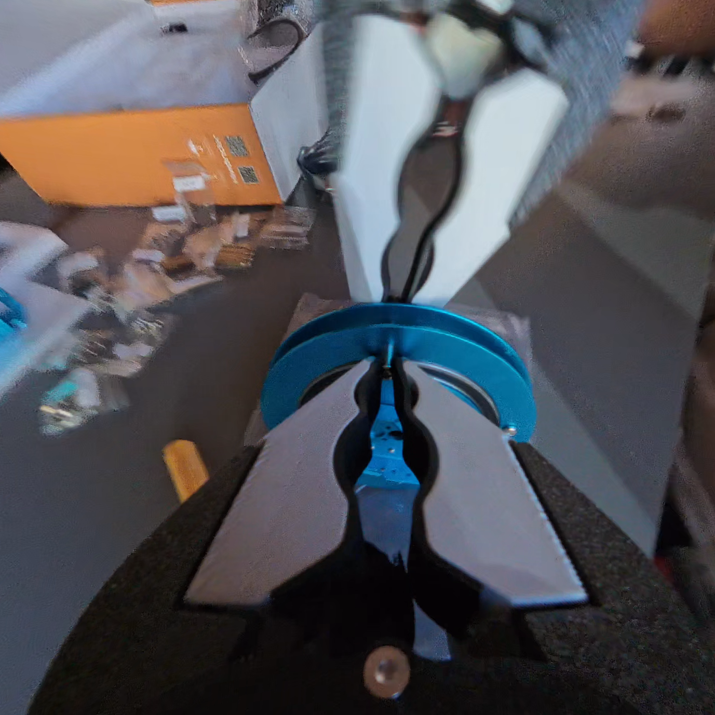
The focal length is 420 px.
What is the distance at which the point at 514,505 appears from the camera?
7.4 centimetres

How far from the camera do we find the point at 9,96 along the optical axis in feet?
1.558

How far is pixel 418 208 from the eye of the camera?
39.1 cm

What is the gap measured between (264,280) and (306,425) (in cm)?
27.9

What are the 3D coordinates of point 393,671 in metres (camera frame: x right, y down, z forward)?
(0.005, 0.040, 0.048)

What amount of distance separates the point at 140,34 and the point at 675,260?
66.6cm

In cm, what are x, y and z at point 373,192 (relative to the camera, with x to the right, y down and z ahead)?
(0.6, -5.2, 14.2)

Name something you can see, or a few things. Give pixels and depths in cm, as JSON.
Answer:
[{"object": "orange box", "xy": [132, 156], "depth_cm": 42.9}, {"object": "grey table", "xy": [2, 496], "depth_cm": 27.5}]

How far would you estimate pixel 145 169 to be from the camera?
436 millimetres

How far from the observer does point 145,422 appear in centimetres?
29.1

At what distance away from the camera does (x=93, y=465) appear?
27.7cm

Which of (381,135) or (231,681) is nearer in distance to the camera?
(231,681)

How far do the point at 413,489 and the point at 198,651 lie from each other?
182 millimetres

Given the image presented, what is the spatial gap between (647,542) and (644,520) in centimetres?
1.2

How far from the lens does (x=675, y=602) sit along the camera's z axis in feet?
0.182

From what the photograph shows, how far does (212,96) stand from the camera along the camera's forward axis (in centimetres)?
47.4
